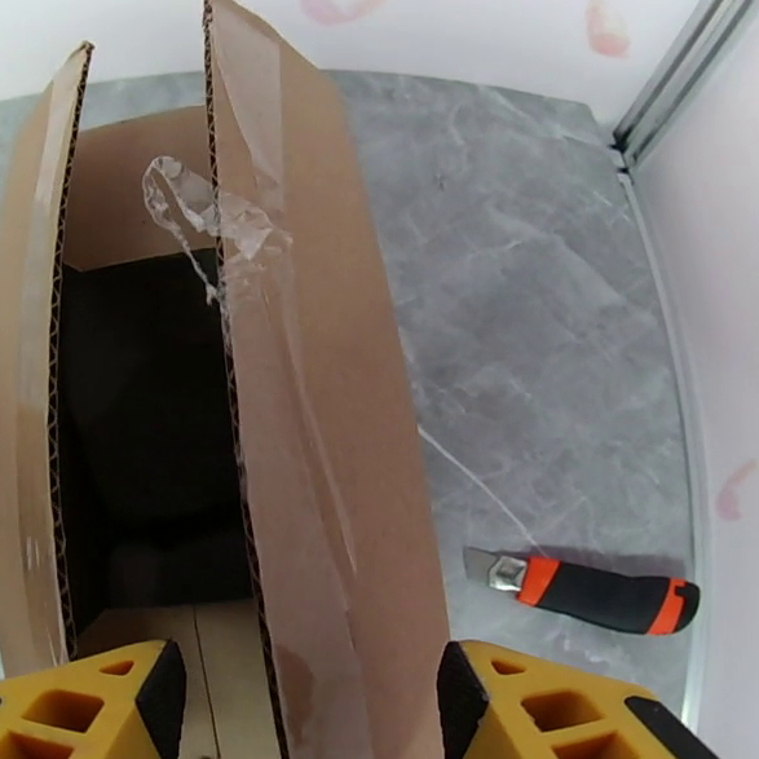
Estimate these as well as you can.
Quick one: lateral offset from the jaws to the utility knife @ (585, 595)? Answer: Something like 6.5 in to the right.
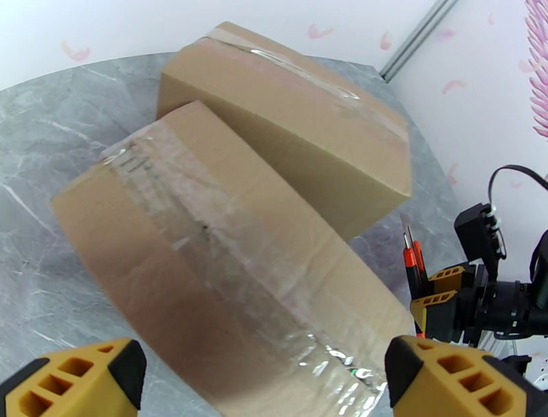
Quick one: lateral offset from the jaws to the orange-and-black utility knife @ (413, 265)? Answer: Something like 6.3 in to the right.
